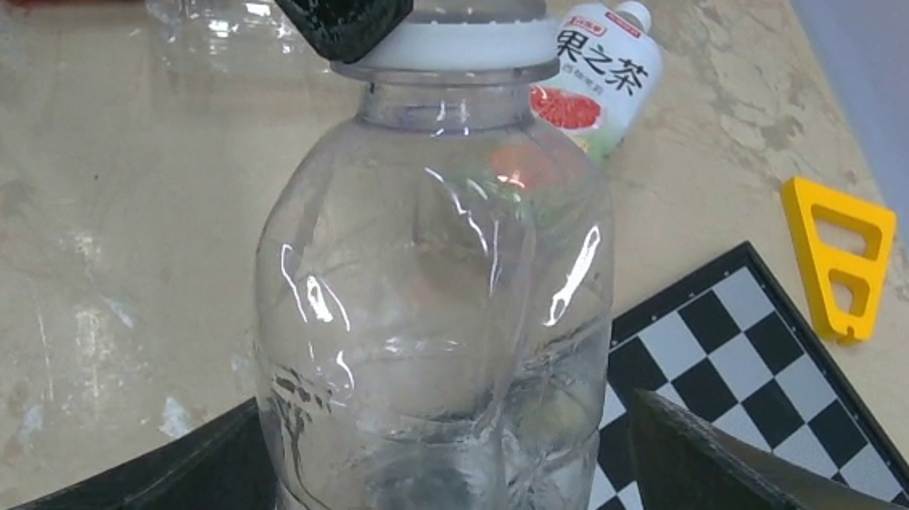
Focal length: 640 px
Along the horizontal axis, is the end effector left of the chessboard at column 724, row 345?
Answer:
yes
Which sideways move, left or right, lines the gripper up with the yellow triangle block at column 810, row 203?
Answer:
right
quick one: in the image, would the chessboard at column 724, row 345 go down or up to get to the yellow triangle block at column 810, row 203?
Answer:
up
